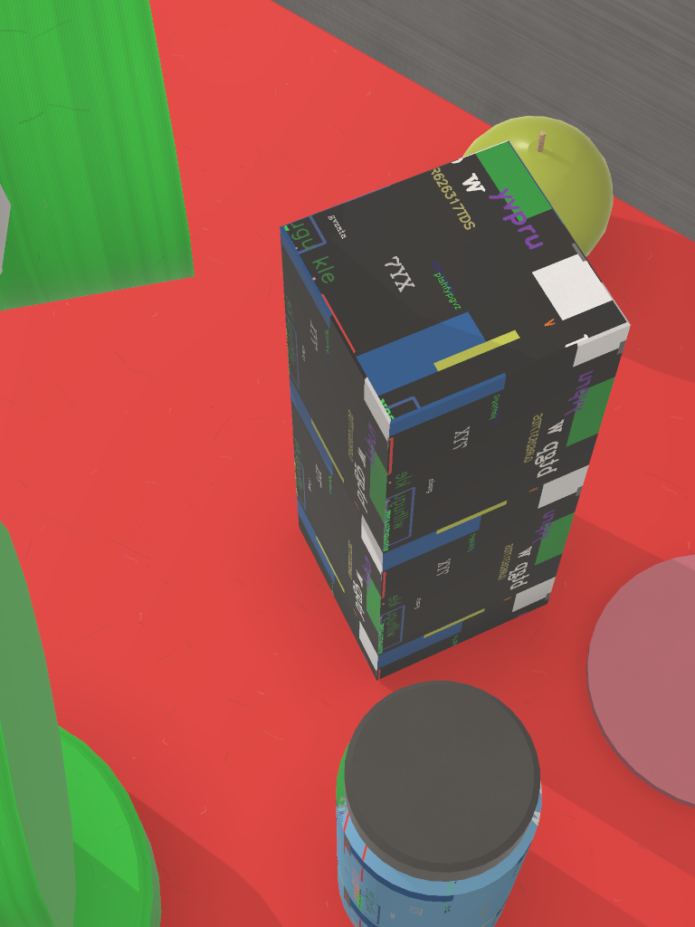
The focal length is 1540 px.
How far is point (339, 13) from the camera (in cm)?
130.3
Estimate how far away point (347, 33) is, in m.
1.318
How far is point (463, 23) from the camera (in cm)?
121.1
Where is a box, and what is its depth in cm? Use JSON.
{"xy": [442, 399], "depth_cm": 41.1}
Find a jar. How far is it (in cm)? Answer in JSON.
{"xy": [434, 808], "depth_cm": 42.8}
